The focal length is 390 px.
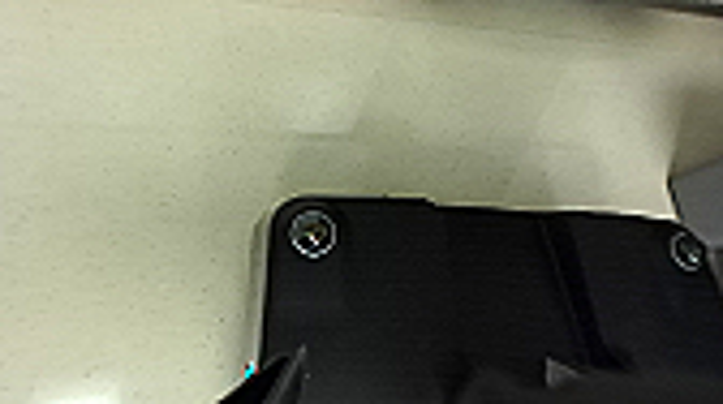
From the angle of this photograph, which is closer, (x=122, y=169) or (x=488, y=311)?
(x=488, y=311)

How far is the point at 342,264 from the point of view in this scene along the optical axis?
467 millimetres

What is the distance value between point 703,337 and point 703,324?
18 mm

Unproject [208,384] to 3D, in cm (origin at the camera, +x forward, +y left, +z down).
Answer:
(65.4, 25.6, 30.7)

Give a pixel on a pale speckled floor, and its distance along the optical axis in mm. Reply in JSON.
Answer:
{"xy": [161, 161], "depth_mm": 746}

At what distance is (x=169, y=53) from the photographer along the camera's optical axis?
811mm

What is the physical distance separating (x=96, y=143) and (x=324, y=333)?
0.604m

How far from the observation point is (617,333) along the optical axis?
0.498 metres

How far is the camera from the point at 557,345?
0.504 metres

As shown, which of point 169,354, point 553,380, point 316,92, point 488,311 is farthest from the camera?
point 316,92

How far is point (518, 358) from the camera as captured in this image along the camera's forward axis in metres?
0.486

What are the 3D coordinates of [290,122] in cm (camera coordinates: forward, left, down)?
(82.0, 14.9, -16.8)

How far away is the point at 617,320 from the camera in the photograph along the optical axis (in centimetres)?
50.5

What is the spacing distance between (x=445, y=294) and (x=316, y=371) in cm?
17.5

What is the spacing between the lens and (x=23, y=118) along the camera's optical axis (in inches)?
28.52

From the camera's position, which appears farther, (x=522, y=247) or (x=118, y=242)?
(x=118, y=242)

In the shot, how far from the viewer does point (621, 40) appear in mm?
1103

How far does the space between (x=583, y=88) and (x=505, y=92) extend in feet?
0.767
